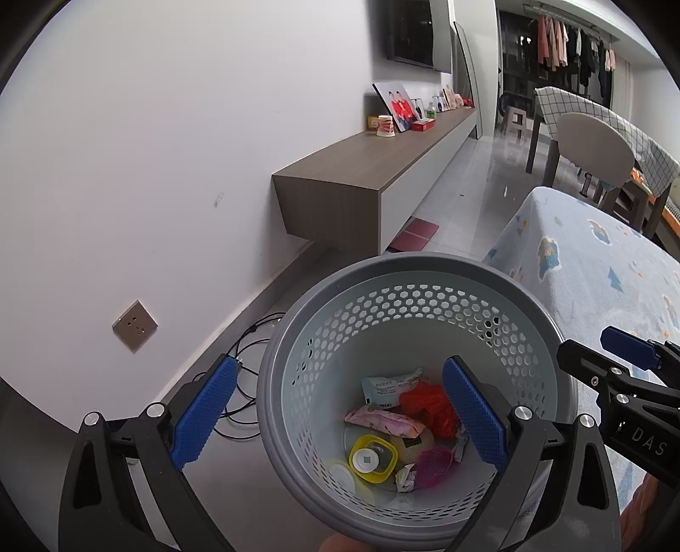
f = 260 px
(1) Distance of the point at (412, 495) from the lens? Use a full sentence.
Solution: The distance between the lens and the point at (412, 495) is 271 millimetres.
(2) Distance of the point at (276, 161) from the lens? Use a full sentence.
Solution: The distance between the lens and the point at (276, 161) is 656 millimetres.
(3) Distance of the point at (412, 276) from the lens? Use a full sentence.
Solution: The distance between the lens and the point at (412, 276) is 272 millimetres.
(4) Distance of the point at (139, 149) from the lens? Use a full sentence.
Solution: The distance between the lens and the point at (139, 149) is 334 millimetres.
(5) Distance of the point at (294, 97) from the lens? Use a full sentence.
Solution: The distance between the lens and the point at (294, 97) is 602 millimetres.
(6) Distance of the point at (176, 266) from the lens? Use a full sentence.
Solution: The distance between the lens and the point at (176, 266) is 503 millimetres.
